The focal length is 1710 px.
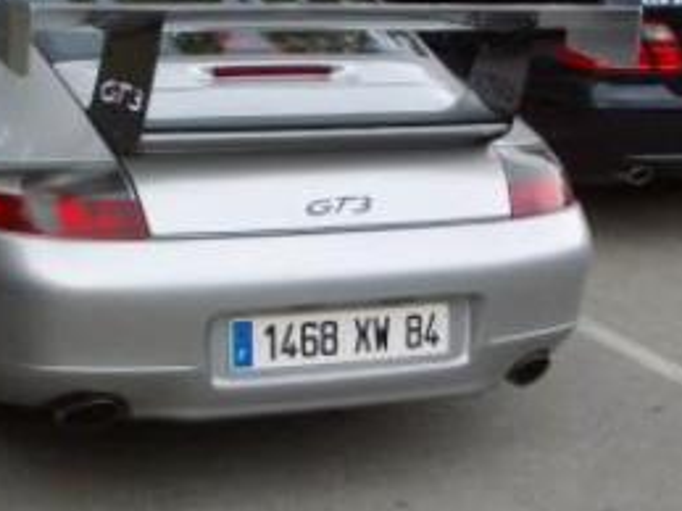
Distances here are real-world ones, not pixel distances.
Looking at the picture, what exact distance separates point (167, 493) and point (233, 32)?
116 centimetres

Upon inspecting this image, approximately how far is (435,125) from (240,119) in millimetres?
523

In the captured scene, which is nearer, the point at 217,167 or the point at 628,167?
the point at 217,167

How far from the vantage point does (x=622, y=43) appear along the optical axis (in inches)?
182

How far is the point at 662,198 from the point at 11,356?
4.83m

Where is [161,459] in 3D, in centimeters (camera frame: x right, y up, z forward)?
(-47, -53, 443)

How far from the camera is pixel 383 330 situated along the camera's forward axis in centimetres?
406

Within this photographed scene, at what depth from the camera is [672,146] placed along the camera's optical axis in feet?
22.3

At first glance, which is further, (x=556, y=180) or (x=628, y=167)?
(x=628, y=167)

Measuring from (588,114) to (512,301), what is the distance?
262cm

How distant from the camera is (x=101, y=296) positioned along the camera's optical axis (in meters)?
3.76

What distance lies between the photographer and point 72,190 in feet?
12.5

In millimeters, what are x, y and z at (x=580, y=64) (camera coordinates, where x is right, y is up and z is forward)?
(935, 746, 6734)

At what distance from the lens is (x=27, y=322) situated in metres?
3.78

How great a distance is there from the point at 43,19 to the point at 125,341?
73 centimetres

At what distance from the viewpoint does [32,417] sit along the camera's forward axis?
4655mm

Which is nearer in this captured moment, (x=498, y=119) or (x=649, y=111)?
(x=498, y=119)

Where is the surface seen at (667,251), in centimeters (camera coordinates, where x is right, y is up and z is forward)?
(135, 2, 711)

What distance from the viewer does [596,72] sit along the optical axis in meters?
6.69

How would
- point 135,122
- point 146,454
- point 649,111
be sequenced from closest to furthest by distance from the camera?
point 135,122 < point 146,454 < point 649,111

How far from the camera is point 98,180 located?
3.85 meters

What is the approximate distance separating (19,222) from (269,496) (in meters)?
0.97

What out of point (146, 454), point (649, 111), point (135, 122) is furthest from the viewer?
point (649, 111)
